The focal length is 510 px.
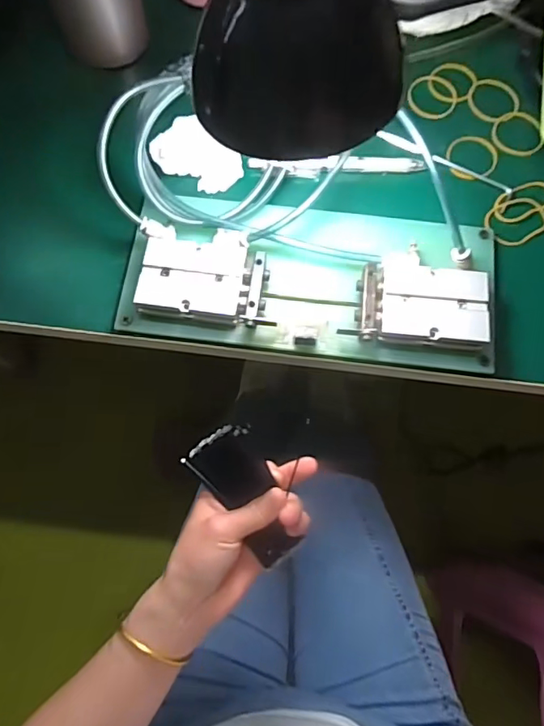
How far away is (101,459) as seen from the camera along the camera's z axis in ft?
3.154

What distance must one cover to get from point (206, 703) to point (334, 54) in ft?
1.778

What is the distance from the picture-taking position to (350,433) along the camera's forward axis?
1.095 meters

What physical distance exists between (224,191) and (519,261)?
24.3cm

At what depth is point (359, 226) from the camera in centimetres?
39.9

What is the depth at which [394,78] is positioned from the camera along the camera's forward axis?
0.840ft

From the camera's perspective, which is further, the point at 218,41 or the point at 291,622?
the point at 291,622

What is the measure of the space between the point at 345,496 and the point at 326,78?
0.441 meters

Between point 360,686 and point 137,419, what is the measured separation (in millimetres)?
638

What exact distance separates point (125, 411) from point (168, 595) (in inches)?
26.66

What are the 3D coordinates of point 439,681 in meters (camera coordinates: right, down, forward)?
(0.164, 0.310, 0.499)

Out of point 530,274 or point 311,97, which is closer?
point 311,97

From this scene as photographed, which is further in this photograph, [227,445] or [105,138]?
[227,445]

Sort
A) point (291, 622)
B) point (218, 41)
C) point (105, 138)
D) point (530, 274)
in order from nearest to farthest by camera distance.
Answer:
point (218, 41) → point (105, 138) → point (530, 274) → point (291, 622)

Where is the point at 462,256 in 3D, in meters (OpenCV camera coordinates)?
(0.136, -0.076, 0.365)

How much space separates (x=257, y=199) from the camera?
0.402 meters

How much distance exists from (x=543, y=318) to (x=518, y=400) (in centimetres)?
31.3

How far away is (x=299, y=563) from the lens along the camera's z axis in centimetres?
59.1

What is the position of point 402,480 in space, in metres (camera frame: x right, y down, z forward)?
(0.270, 0.242, 1.058)

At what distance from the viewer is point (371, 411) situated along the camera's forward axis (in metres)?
1.091

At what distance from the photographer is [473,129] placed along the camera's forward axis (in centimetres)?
44.7

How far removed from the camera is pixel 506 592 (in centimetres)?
80.3

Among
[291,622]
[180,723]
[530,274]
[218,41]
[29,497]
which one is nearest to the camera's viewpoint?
[218,41]
